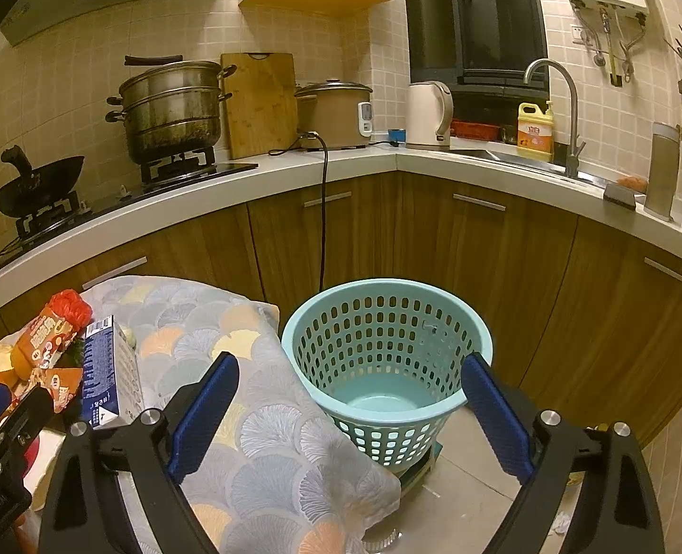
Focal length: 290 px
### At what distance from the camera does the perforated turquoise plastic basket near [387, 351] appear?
51.7 cm.

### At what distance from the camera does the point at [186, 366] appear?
24.6 cm.

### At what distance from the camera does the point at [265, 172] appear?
54.6 cm.

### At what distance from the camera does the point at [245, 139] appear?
96.9 cm.

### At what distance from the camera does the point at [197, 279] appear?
53.6 cm.

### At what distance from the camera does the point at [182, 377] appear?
23.3 cm.

